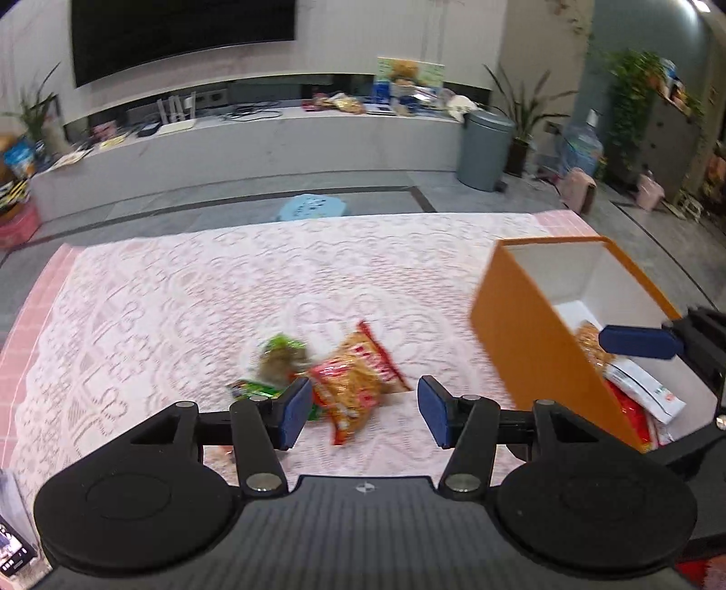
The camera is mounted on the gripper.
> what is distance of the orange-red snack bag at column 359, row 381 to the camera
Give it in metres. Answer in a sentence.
The orange-red snack bag at column 359, row 381 appears at a camera distance of 0.29 meters.
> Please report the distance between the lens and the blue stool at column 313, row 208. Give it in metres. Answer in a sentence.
The blue stool at column 313, row 208 appears at a camera distance of 1.07 meters.
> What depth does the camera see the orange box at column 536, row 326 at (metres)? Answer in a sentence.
The camera is separated from the orange box at column 536, row 326 by 0.28 meters.
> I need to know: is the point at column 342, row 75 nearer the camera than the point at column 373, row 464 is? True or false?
false
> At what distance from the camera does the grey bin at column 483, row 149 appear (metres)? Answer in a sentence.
The camera sees the grey bin at column 483, row 149 at a depth of 1.51 meters.
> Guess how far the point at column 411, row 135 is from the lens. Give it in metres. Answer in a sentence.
Seen from the camera, the point at column 411, row 135 lies at a depth of 1.58 meters.
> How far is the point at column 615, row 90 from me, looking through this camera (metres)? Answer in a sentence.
The estimated depth of the point at column 615, row 90 from the camera is 1.66 meters.
